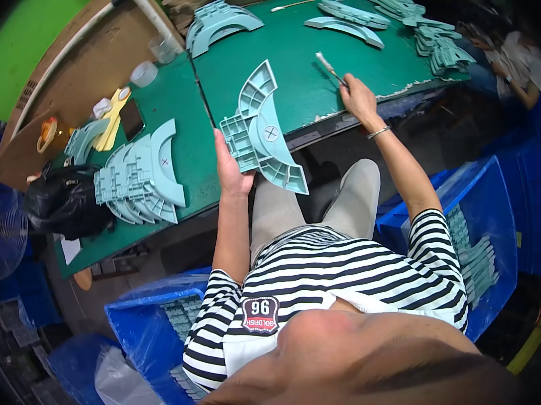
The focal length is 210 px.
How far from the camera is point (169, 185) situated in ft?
1.555

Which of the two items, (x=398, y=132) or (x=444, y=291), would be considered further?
(x=398, y=132)

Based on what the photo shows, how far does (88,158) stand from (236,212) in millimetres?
688

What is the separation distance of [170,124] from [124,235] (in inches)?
14.31

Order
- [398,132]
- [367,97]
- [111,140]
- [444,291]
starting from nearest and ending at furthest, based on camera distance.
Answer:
[444,291]
[367,97]
[111,140]
[398,132]

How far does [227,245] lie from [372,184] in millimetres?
518

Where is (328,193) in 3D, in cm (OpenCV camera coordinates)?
(33.6, -5.3, 118.3)

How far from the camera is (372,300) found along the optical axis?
8.80 inches

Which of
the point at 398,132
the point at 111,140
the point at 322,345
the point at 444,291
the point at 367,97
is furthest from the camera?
the point at 398,132

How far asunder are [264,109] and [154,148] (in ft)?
1.041

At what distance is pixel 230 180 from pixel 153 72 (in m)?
0.567

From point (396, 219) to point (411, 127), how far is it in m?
0.776

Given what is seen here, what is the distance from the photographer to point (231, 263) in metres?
0.398

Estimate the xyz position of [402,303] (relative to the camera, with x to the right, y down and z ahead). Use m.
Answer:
(0.171, 0.129, 0.204)

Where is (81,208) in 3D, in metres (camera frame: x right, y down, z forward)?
(-0.528, 0.014, 0.401)

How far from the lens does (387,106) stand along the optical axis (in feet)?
2.012

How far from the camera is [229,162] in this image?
0.344m

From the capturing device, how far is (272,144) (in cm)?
36.0

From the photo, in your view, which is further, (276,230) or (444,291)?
(276,230)

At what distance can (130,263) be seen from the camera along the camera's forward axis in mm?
1323

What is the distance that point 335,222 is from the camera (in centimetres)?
63.2

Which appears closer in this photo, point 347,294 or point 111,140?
point 347,294

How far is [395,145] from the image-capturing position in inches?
14.24
